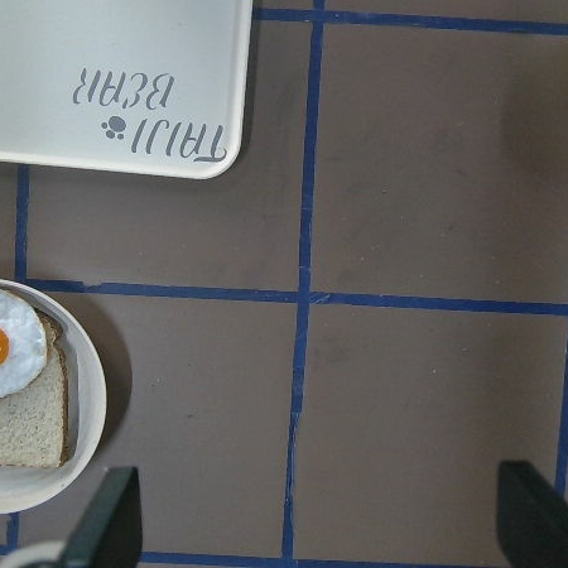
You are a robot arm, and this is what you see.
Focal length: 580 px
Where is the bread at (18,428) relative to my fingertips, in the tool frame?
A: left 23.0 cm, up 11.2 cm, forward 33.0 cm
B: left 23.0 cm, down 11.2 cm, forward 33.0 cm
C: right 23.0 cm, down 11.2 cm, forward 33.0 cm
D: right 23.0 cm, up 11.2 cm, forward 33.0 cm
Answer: B: left 23.0 cm, down 11.2 cm, forward 33.0 cm
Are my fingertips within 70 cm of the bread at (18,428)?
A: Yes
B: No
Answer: A: Yes
